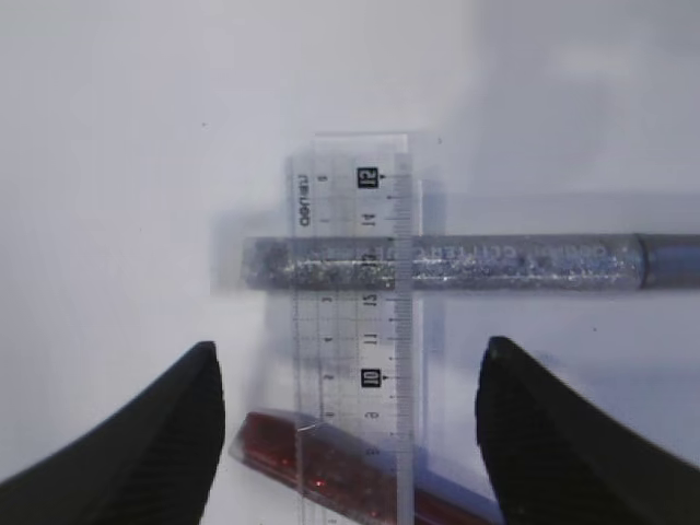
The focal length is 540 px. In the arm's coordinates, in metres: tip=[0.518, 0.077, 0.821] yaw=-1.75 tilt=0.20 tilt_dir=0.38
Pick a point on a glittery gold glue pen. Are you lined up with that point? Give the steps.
Glittery gold glue pen: pixel (438, 264)
Spot straight below the gripper: (351, 327)
Gap right in the image ≈ 0.020 m
Gap up in the image ≈ 0.017 m
Image right, in the arm's axes = (cos(yaw), sin(yaw)) = (cos(-1.75), sin(-1.75)) = (-0.178, -0.984)
Image up, in the arm's axes = (-sin(yaw), cos(yaw)) = (0.984, -0.178)
Move = gap right · image right + gap up · image up = 0.020 · (-0.178, -0.984) + 0.017 · (0.984, -0.178) = (0.013, -0.023) m
Target = tip + move = (0.518, 0.077) + (0.013, -0.023) = (0.531, 0.054) m
Length of the move = √(0.013² + (-0.023)²) = 0.026 m
Lined up (within 0.02 m)? 0.026 ≥ 0.02, so no
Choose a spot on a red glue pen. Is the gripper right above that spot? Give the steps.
Red glue pen: pixel (340, 476)
Spot straight below the gripper: (351, 327)
Gap right in the image ≈ -0.004 m
Gap up in the image ≈ -0.042 m
Image right, in the arm's axes = (cos(yaw), sin(yaw)) = (cos(-1.75), sin(-1.75)) = (-0.178, -0.984)
Image up, in the arm's axes = (-sin(yaw), cos(yaw)) = (0.984, -0.178)
Move = gap right · image right + gap up · image up = -0.004 · (-0.178, -0.984) + (-0.042) · (0.984, -0.178) = (-0.041, 0.011) m
Target = tip + move = (0.518, 0.077) + (-0.041, 0.011) = (0.477, 0.088) m
Length of the move = √((-0.041)² + 0.011²) = 0.042 m
Lined up (within 0.02 m)? 0.042 ≥ 0.02, so no
